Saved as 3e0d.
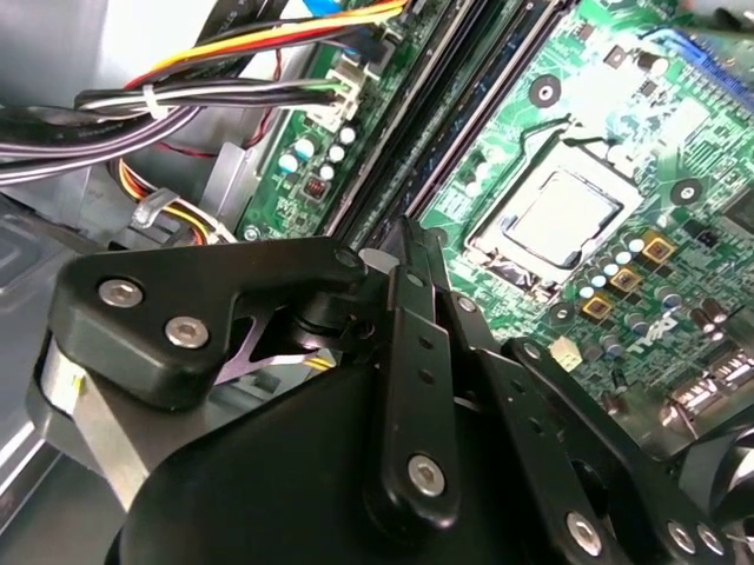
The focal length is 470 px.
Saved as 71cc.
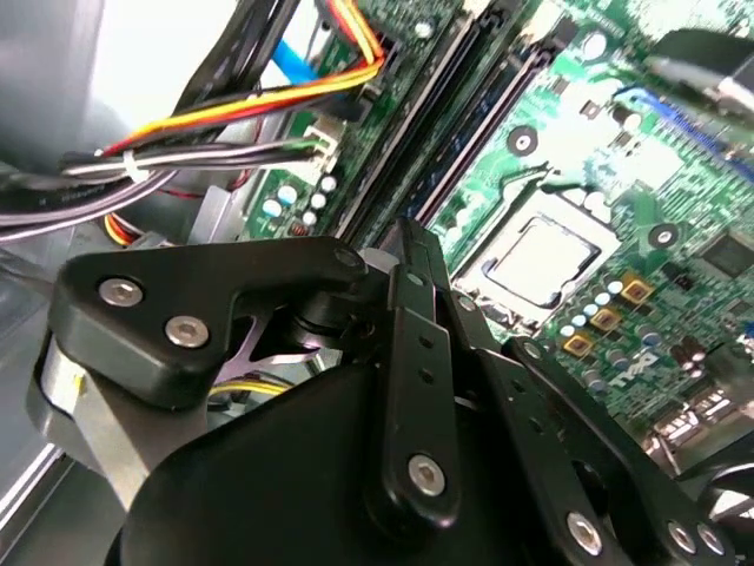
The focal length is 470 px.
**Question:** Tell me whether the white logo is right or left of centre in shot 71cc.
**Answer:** right

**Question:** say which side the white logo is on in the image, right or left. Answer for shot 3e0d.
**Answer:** right

